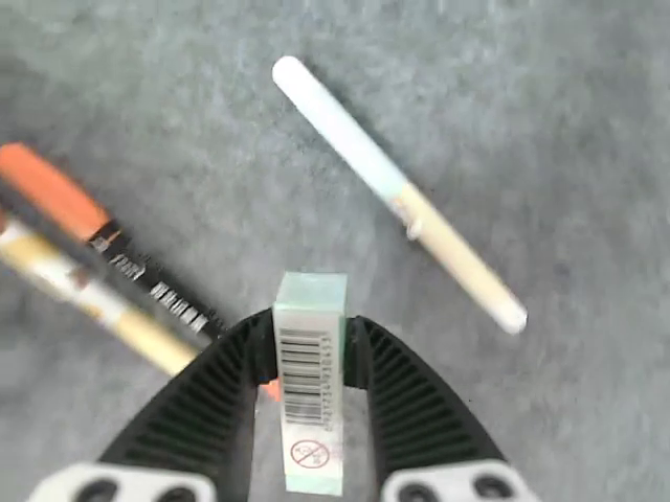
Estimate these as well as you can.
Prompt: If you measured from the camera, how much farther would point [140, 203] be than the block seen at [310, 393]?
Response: 53 mm

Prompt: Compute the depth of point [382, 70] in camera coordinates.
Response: 175 mm

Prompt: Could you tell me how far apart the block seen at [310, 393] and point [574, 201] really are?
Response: 139 mm

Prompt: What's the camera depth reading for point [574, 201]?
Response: 197 mm

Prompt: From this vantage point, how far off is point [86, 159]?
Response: 172 mm

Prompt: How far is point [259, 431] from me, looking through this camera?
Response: 209 mm

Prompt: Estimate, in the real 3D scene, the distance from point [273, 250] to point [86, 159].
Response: 75 mm

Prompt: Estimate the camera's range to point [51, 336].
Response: 187 mm

